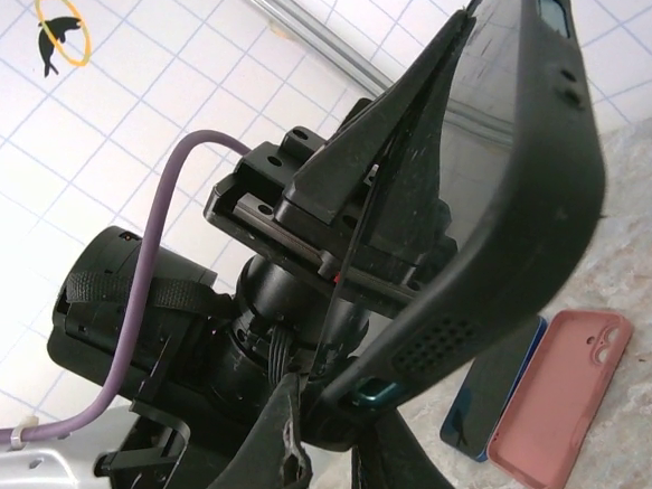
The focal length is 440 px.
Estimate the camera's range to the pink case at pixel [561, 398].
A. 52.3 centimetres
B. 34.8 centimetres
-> B. 34.8 centimetres
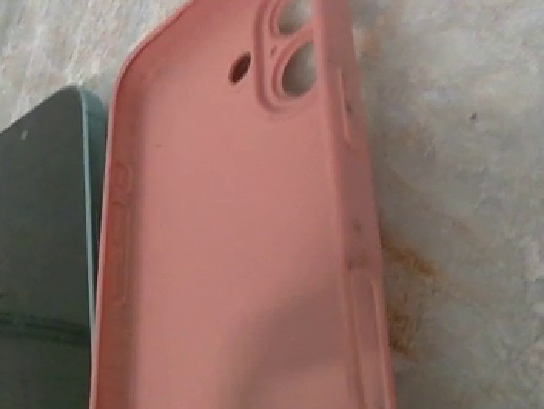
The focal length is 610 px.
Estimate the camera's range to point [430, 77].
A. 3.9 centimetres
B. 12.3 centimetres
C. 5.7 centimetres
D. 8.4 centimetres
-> B. 12.3 centimetres
